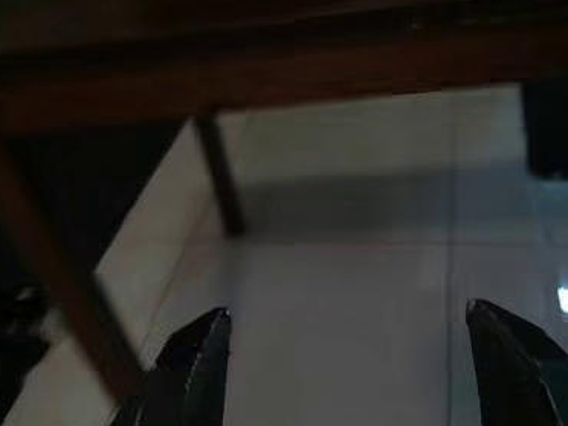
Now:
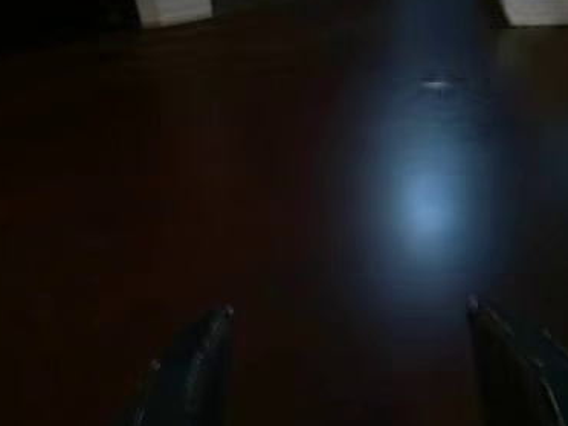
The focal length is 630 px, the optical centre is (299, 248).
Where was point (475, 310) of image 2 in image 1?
on the gripper
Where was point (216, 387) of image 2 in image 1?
on the gripper
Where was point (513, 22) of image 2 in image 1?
out of view
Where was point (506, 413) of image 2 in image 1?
on the gripper
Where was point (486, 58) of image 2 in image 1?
out of view
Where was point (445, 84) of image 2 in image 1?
out of view
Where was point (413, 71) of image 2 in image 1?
out of view
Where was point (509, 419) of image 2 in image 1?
on the gripper
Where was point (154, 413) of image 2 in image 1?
on the gripper
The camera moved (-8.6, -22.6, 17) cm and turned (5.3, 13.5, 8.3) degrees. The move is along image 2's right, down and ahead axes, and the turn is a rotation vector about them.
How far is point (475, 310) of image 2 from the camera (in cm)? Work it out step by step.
Same point in image 1: it moves with the camera, so can't triangulate
Depth by eye ~ 10.6 cm
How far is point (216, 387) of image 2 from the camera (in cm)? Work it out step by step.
Same point in image 1: it moves with the camera, so can't triangulate
Depth by eye ~ 9.6 cm
